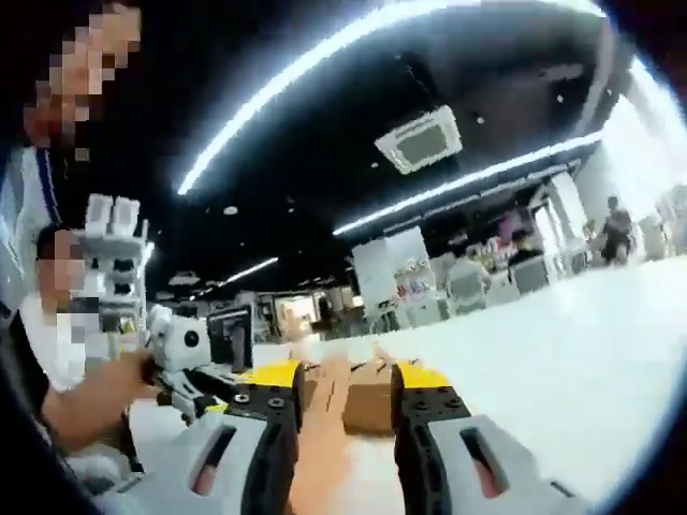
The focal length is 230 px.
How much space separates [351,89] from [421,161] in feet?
4.335

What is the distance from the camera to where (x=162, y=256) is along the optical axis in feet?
11.785

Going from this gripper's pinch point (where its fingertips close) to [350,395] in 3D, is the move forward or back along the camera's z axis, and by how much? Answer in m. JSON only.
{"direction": "forward", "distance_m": 0.143}

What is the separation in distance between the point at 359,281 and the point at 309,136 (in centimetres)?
391.0

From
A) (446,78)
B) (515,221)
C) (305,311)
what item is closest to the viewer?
(446,78)

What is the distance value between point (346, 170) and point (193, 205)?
2.223 metres

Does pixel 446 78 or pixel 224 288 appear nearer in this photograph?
pixel 446 78

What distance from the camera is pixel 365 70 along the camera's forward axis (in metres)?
1.423

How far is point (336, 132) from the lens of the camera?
213.4 centimetres

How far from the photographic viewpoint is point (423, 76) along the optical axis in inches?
58.37

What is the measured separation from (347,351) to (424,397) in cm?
87.7

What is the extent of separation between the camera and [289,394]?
0.249 feet

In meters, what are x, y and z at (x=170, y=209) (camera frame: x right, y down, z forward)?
(-2.588, -0.717, 2.502)

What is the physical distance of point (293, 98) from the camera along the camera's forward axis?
1.609 meters

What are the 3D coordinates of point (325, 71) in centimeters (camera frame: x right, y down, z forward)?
(-17.9, -155.6, 139.3)

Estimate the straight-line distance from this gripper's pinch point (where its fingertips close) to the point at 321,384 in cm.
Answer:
23.1

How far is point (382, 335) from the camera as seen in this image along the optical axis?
108.8 cm

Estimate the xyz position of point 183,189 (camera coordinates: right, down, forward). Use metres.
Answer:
(-1.964, -0.831, 2.090)

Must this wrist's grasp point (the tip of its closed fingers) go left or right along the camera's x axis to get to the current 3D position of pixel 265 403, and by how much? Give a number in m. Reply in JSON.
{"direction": "left", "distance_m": 0.041}

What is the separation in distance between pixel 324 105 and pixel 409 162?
1281mm

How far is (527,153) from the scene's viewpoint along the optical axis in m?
2.637

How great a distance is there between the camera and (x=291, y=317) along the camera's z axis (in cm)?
490.7

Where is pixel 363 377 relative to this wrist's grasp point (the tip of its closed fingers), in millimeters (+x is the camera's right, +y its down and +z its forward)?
(11, 108, 154)

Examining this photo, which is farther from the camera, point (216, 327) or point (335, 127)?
point (335, 127)

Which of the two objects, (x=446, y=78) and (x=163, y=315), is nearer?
(x=163, y=315)

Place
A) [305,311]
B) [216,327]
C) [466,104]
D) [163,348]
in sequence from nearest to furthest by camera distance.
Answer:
[163,348]
[216,327]
[466,104]
[305,311]

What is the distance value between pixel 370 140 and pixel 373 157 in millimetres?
328
